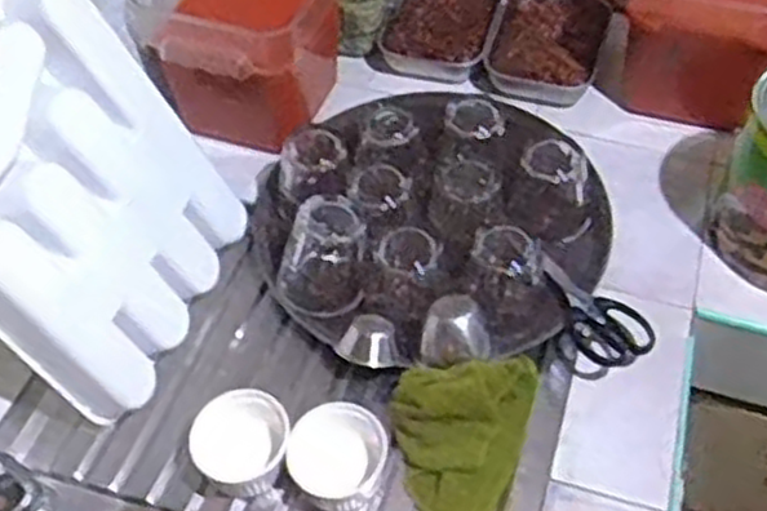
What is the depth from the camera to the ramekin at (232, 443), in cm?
75.1
